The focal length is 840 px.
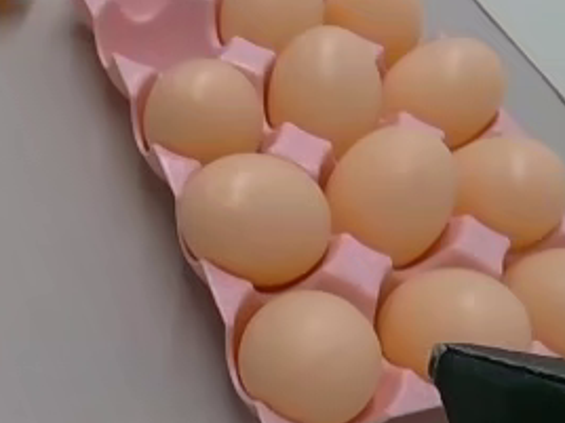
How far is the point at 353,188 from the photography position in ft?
0.872

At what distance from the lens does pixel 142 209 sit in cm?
28.9

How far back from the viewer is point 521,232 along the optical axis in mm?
283

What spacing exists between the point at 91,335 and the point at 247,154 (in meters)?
0.072

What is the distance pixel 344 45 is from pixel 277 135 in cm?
4.3

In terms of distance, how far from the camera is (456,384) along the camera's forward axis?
10.1 cm

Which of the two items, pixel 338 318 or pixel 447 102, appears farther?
pixel 447 102

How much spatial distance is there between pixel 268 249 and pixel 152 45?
12.0 cm

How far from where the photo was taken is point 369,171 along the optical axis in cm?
26.7

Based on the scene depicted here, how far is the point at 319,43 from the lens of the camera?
29.8 cm

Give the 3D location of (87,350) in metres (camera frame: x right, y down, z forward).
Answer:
(-0.058, 0.041, 0.240)

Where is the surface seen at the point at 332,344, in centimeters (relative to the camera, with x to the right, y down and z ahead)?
(1.3, 3.5, 22.1)

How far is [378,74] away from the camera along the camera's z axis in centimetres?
30.6

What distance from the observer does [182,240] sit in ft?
0.826

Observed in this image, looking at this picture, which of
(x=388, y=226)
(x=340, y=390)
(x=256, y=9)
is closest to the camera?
(x=340, y=390)

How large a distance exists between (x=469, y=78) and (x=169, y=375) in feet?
0.497

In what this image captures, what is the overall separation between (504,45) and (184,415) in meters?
0.266

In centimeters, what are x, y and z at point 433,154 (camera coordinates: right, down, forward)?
(4.5, -1.7, 27.1)

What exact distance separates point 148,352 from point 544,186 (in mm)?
136

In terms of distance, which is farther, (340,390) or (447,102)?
(447,102)

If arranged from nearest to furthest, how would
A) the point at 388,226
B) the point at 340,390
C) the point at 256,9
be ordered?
the point at 340,390 < the point at 388,226 < the point at 256,9

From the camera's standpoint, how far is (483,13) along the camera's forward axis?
0.438 meters
